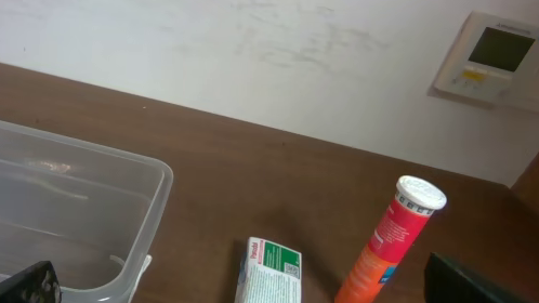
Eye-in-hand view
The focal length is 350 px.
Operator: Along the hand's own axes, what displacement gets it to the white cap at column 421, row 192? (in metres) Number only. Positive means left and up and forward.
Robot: [-0.138, -0.059, 0.145]
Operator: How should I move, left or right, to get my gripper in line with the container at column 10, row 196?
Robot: left
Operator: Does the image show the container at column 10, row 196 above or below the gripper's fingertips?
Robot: above
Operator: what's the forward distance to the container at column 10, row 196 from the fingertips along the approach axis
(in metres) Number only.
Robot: 0.176
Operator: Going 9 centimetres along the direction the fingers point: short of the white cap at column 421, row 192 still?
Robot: yes
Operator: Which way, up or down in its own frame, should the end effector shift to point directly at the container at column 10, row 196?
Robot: down
